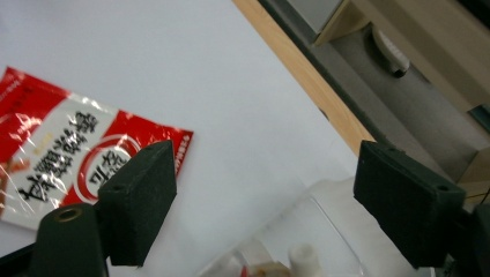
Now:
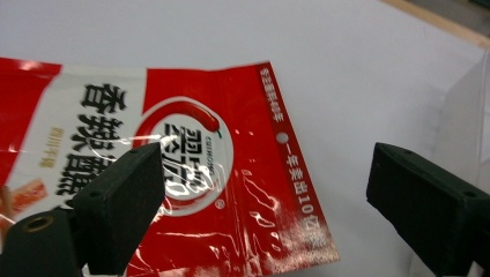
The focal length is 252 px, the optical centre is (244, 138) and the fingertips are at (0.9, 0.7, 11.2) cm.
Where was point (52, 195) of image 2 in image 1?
[31, 169]
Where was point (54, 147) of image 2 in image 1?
[44, 143]
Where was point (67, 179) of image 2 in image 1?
[42, 163]
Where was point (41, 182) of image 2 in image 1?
[28, 161]
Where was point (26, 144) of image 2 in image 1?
[31, 138]
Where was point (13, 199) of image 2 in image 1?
[13, 165]
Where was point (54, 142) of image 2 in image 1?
[45, 141]
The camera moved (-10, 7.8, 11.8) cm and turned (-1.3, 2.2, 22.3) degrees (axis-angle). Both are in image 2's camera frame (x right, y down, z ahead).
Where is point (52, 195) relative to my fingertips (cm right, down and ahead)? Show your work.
In image 1: (31, 169)
Lens distortion: small
With the camera's turn undone = (31, 169) rotated by (1.3, -2.2, -22.3) degrees = (43, 247)
Parallax in y = 247 - 195 = 52 px
Pixels from centre = 247 - 138 = 109 px
Depth = (focal length * move down - pixels from centre * move ahead) / parallax = (252 * 7.8 - 109 * 11.8) / 52 = (1965.6 - 1286.2) / 52 = 679.4 / 52 = 13.1 cm
Right of the camera = (x - centre x) * depth / focal length = (52 - 244) * 13.1 / 252 = -10.0 cm
Down from the camera = (y - centre y) * depth / focal length = (195 - 138) * 13.1 / 252 = 3.0 cm
Offset = (right, down, depth) - fingertips = (-10.0, 3.0, 13.1) - (0.9, 0.7, 11.2) = (-10.9, 2.3, 1.9) cm
Between the fingers? no
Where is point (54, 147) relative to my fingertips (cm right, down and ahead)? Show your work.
In image 1: (44, 143)
Lens distortion: small
With the camera's turn undone = (44, 143) rotated by (1.3, -2.2, -22.3) degrees = (45, 217)
Parallax in y = 217 - 147 = 70 px
Pixels from centre = 217 - 138 = 79 px
Depth = (focal length * move down - pixels from centre * move ahead) / parallax = (252 * 7.8 - 79 * 11.8) / 70 = (1965.6 - 932.2) / 70 = 1033.4 / 70 = 14.8 cm
Right of the camera = (x - centre x) * depth / focal length = (54 - 244) * 14.8 / 252 = -11.2 cm
Down from the camera = (y - centre y) * depth / focal length = (147 - 138) * 14.8 / 252 = 0.5 cm
Offset = (right, down, depth) - fingertips = (-11.2, 0.5, 14.8) - (0.9, 0.7, 11.2) = (-12.1, -0.2, 3.6) cm
Between the fingers? no
